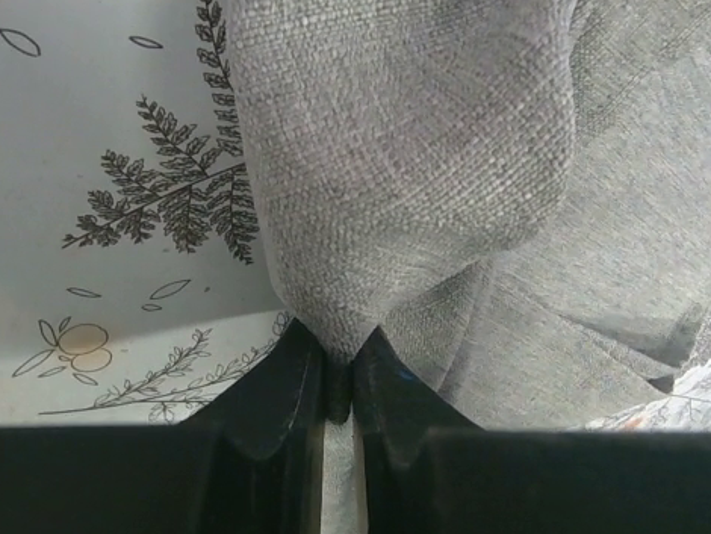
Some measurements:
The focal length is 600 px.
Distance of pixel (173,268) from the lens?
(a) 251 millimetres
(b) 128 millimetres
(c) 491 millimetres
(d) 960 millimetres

b

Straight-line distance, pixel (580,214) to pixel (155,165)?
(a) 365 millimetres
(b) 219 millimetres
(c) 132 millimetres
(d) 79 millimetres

c

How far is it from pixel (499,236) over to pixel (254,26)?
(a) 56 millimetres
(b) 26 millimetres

a

